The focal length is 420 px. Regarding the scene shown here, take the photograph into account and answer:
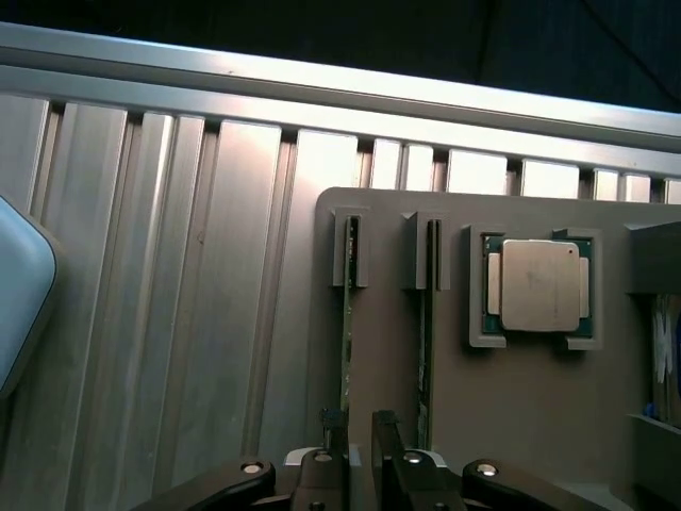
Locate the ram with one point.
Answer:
(349, 341)

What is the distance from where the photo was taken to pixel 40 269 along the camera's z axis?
171mm

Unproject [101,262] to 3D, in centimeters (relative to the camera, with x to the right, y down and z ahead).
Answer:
(-11.9, 0.1, 20.9)

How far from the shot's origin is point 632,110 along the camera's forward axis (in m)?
0.229

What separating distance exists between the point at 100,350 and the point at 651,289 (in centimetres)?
27.0

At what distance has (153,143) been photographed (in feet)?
0.706

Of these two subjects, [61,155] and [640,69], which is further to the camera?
[640,69]

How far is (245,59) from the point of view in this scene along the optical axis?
0.220 metres

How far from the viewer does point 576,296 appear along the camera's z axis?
19.5 centimetres

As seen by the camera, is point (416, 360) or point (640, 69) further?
point (640, 69)

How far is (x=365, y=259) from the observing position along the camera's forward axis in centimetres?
18.5

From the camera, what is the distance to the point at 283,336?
20.8 cm

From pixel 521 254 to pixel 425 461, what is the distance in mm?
131

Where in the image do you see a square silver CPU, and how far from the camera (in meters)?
[537,284], 0.195 meters

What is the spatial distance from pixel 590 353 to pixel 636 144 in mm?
121

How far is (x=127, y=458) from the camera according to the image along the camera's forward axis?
201 millimetres

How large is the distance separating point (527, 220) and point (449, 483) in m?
0.160

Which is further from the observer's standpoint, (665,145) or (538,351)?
(665,145)

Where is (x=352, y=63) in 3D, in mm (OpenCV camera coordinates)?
(35, -524, 1108)
